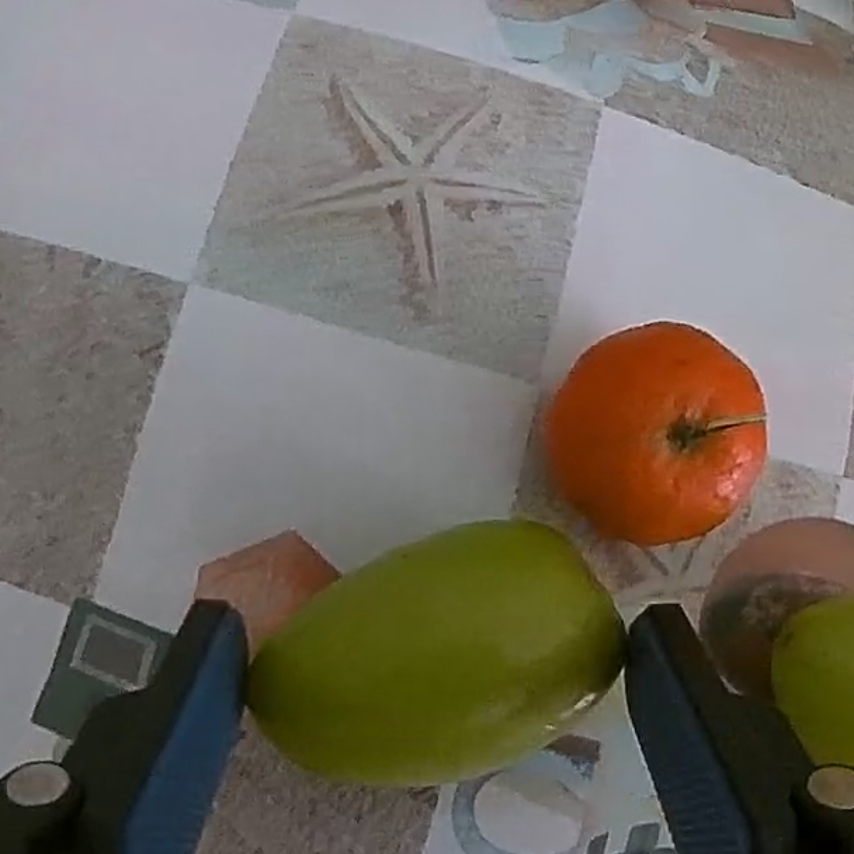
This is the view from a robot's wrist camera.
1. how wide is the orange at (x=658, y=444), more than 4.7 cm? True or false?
False.
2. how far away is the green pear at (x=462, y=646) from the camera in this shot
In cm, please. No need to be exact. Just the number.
11
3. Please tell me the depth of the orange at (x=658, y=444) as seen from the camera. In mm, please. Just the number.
131
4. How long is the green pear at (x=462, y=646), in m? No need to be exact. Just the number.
0.05
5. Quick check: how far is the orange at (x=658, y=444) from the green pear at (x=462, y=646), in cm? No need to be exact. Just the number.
5
